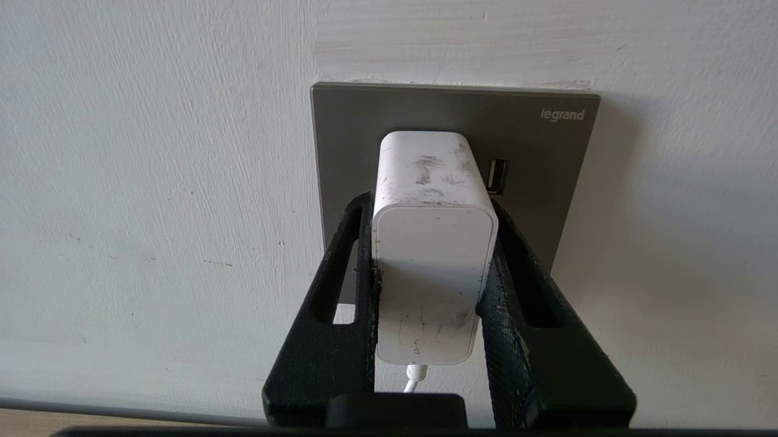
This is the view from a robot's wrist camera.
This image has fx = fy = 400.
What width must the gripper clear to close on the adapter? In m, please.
0.029 metres
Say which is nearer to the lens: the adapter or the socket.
The adapter
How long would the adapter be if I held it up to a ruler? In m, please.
0.071 metres
